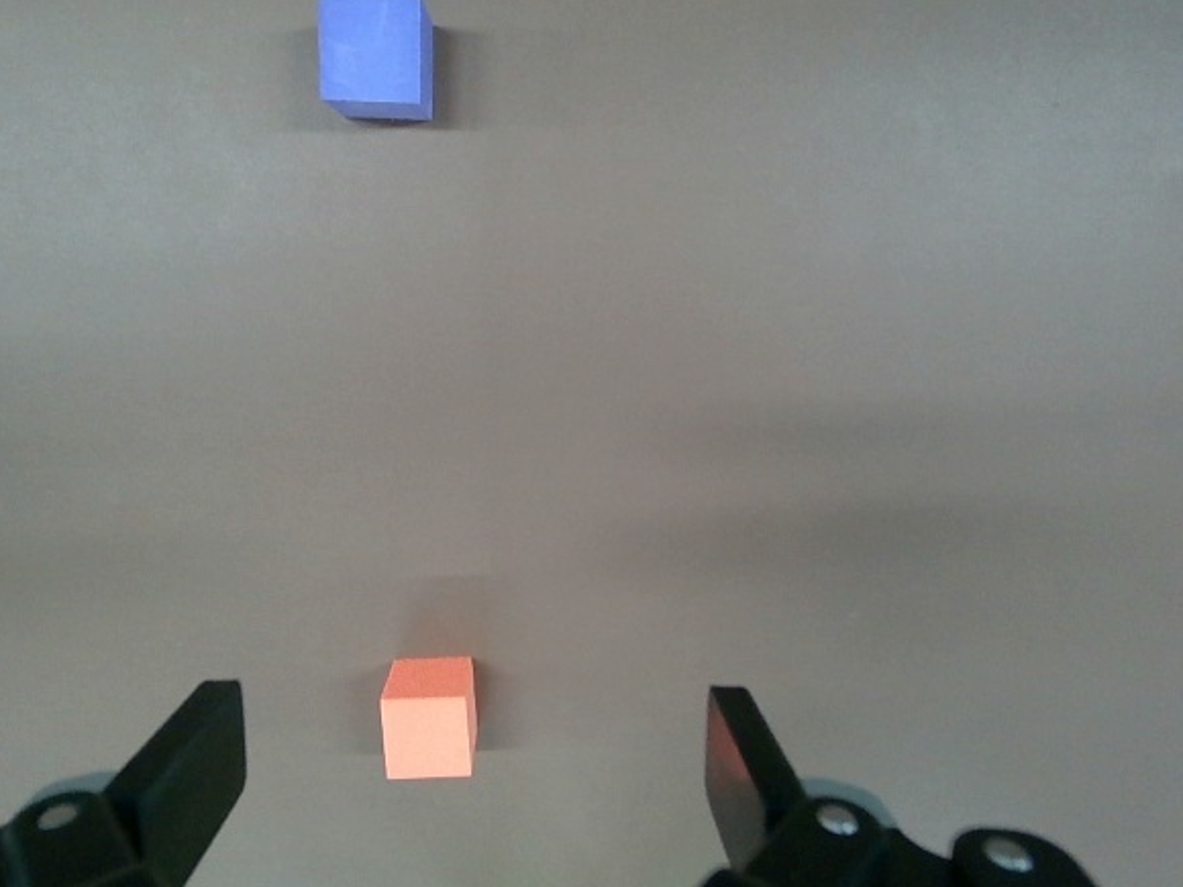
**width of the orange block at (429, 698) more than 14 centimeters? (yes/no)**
no

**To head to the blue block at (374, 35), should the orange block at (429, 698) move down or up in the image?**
up

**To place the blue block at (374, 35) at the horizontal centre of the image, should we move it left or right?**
right

